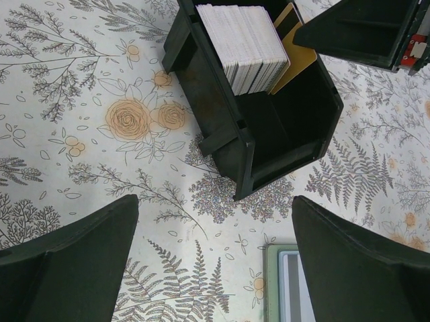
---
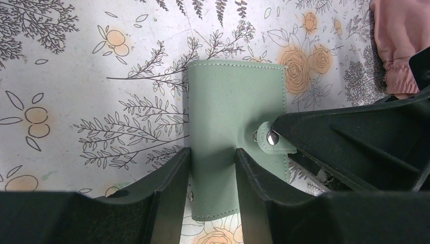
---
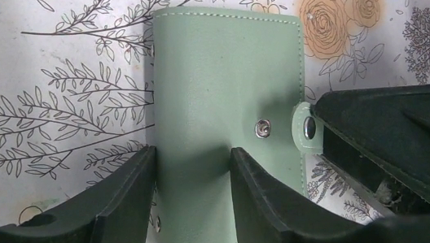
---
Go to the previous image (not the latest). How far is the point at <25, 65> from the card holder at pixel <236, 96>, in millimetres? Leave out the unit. 119
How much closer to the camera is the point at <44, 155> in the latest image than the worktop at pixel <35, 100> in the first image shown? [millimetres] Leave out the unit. 105
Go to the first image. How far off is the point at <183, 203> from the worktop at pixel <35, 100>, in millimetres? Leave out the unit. 149
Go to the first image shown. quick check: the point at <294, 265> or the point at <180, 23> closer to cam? point at <180, 23>
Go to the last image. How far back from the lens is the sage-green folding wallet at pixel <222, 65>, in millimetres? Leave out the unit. 147
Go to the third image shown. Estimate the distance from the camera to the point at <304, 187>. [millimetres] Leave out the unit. 183
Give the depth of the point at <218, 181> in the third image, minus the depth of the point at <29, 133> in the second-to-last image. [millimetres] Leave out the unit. 38
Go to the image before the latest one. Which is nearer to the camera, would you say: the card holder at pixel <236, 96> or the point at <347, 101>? card holder at pixel <236, 96>
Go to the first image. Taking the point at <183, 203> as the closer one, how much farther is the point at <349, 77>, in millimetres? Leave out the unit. 143
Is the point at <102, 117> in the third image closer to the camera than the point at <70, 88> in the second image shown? No.
